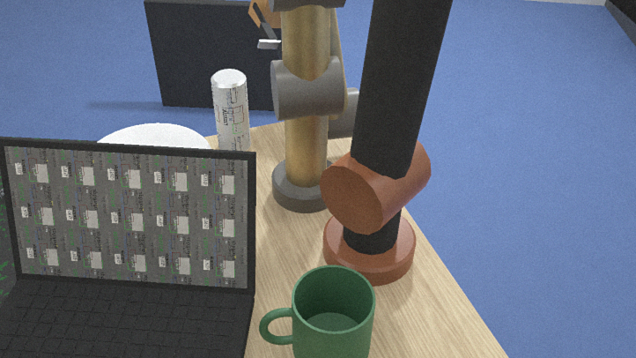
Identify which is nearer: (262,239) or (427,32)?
(427,32)

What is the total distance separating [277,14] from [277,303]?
1.927 feet

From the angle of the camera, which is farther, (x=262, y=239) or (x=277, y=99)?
(x=262, y=239)

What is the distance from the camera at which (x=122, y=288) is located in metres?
0.72

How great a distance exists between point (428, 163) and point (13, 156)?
48.8 cm

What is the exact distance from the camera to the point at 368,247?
2.405 ft

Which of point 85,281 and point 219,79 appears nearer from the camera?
point 85,281

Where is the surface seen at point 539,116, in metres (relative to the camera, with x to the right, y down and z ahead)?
(0.907, -0.254, 2.357)

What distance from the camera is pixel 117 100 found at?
7.839 ft

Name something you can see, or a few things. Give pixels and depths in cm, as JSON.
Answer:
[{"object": "can", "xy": [231, 109], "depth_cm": 88.2}, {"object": "mug", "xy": [330, 310], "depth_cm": 70.9}, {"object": "laptop", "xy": [122, 270], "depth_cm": 71.8}]

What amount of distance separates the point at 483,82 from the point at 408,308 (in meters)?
2.02

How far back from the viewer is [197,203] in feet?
2.23

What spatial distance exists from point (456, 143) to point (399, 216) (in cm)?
155.8

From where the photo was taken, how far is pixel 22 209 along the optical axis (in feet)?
2.29

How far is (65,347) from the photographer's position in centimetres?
65.9

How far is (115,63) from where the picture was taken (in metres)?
2.62

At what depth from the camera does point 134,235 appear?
0.70m

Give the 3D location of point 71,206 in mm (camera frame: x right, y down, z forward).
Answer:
(-293, 33, 692)
